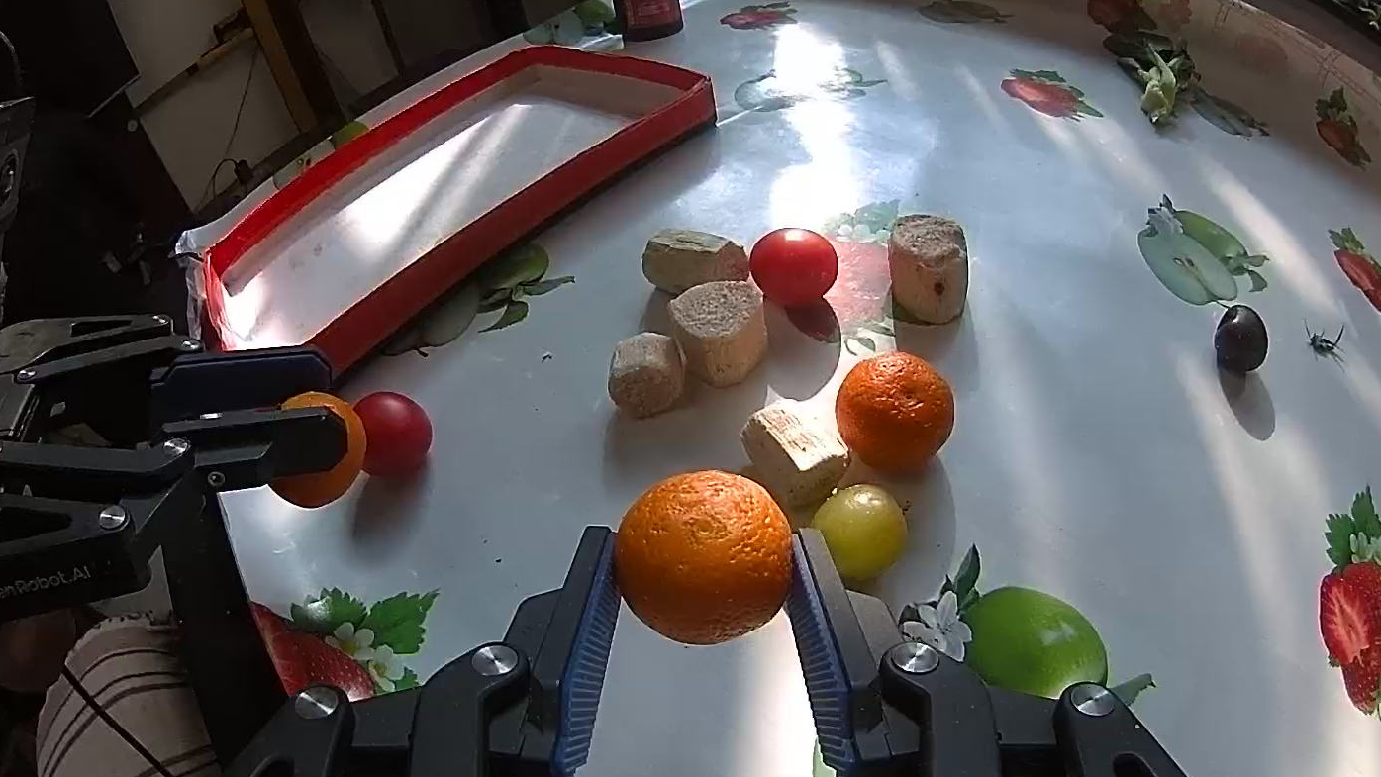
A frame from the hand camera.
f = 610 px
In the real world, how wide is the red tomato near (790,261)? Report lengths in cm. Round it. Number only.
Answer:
3
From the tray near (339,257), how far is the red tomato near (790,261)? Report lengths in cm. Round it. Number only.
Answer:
27
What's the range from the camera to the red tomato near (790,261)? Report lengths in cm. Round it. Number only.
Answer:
22
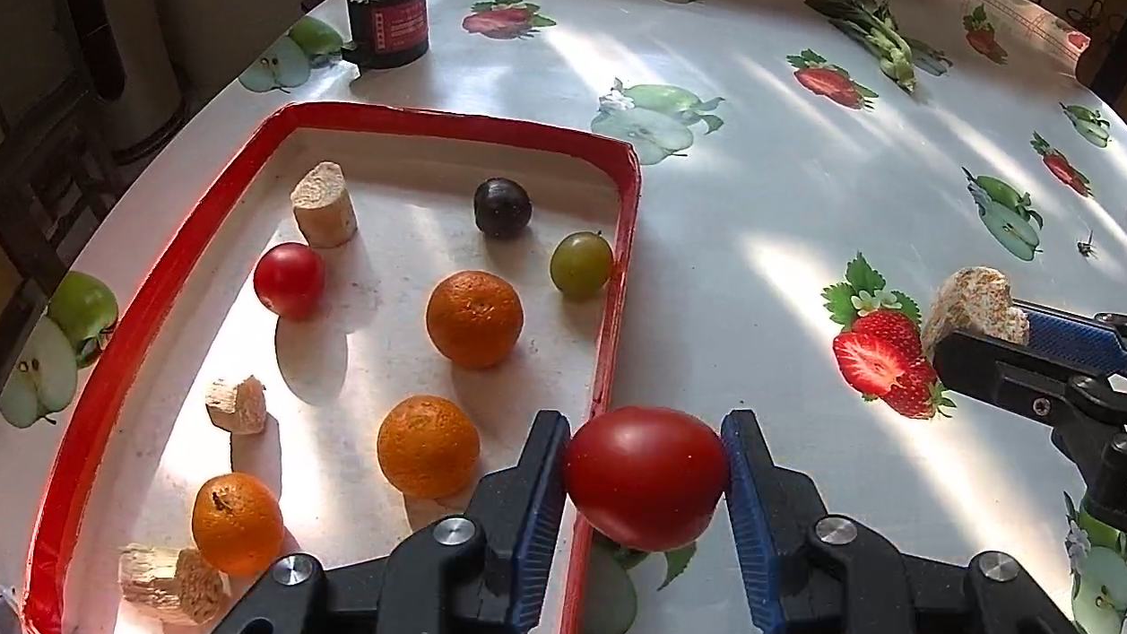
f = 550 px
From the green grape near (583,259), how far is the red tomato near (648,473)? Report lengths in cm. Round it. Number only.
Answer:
13
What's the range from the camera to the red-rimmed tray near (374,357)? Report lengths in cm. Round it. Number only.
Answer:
20
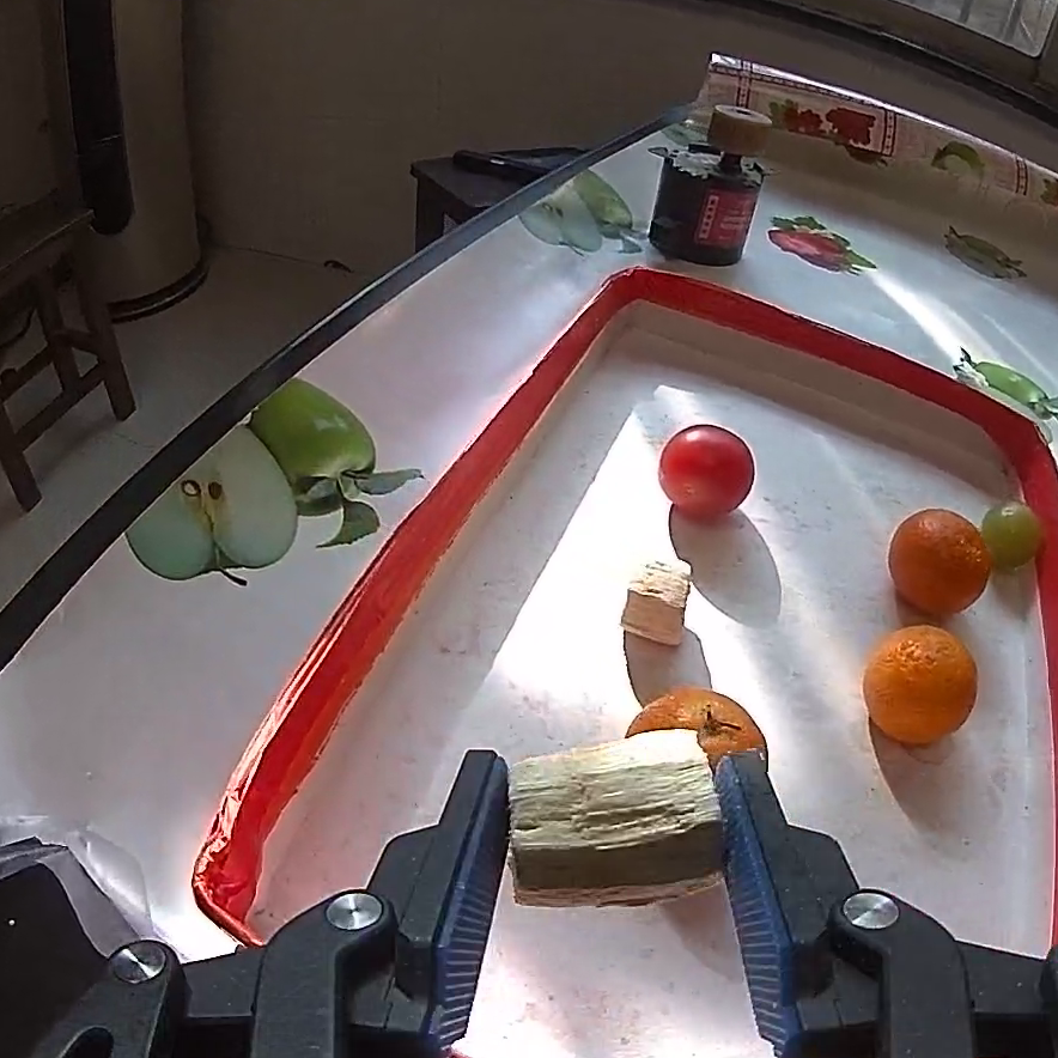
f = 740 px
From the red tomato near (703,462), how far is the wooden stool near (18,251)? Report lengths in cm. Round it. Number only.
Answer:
139
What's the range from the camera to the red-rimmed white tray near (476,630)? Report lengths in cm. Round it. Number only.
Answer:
21
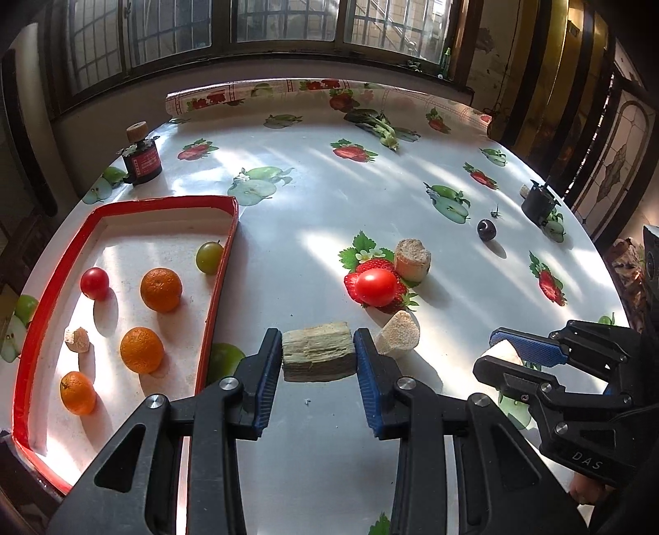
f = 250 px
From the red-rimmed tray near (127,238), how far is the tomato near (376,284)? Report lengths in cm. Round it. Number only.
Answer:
27
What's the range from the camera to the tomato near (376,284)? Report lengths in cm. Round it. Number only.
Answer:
19
